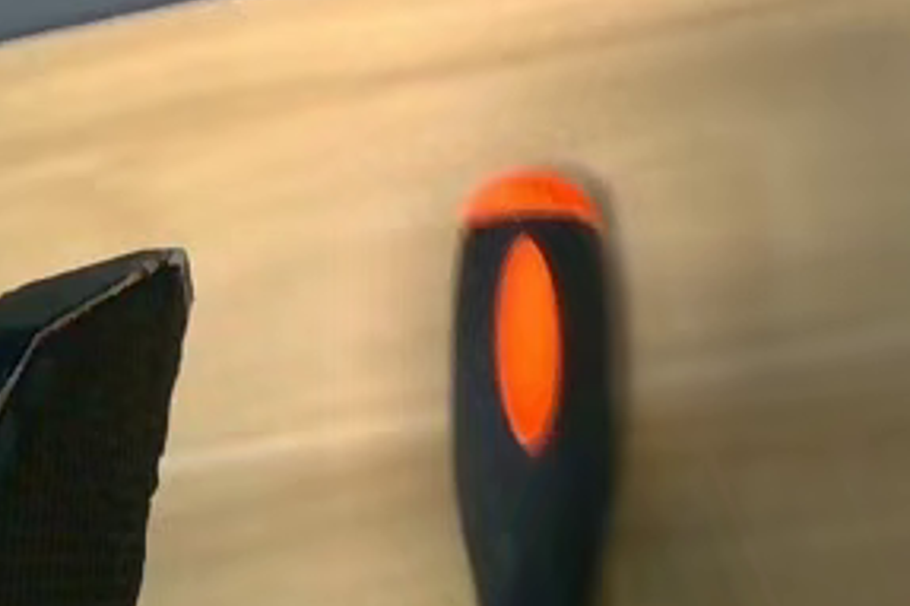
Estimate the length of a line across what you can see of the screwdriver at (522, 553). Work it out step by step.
Actual span ≈ 2.0 cm
Edge pixels: (467, 553), (600, 553)
Span in pixels = 600 − 467 = 133 px
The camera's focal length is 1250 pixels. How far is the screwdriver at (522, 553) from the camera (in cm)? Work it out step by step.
Distance = focal length × actual span / span in pixels = 1250 × 2.0 / 133 = 18.8 cm
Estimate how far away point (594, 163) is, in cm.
23.1
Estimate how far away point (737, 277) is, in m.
0.214
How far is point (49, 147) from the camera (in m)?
0.262
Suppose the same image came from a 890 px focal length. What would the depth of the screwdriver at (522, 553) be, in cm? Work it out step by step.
Distance = focal length × actual span / span in pixels = 890 × 2.0 / 133 = 13.4 cm
